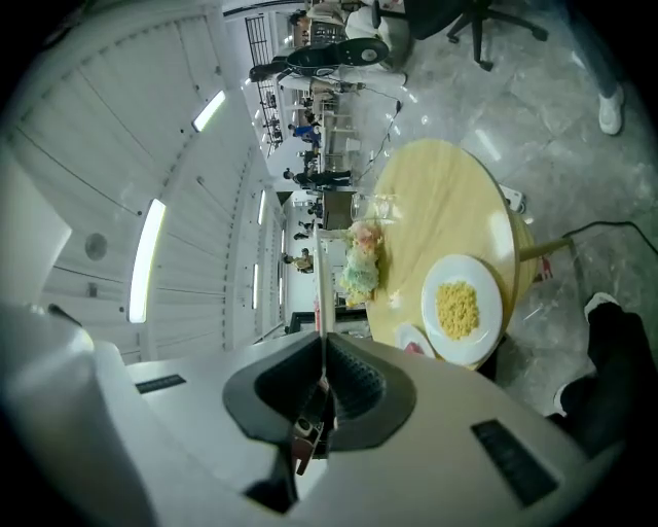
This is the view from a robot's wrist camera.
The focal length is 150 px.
Could you work out the distance between the small plate at pixel (410,339) and the spot at pixel (356,366), in meters?
0.29
How much distance separates the camera from the small plate at pixel (410,339), in meters?
0.29
Which one is closer to the lens, the spot at pixel (256,321) or the spot at pixel (200,331), in this image?
spot at pixel (200,331)
Which sits closer to the camera, the spot at pixel (356,366) or the spot at pixel (199,281), in this frame?
spot at pixel (356,366)
